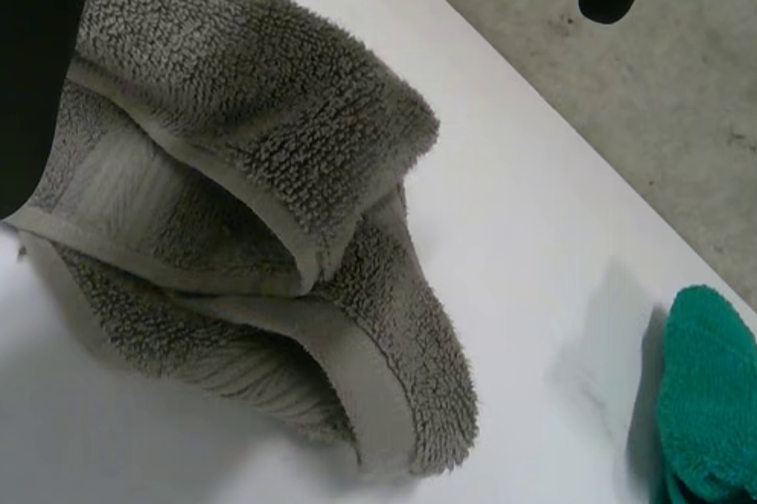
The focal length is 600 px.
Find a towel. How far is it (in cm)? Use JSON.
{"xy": [239, 122], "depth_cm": 18.5}
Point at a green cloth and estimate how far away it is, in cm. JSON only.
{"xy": [733, 428], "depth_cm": 27.5}
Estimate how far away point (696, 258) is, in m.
0.63
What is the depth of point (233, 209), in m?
0.21
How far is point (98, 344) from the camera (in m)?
0.18
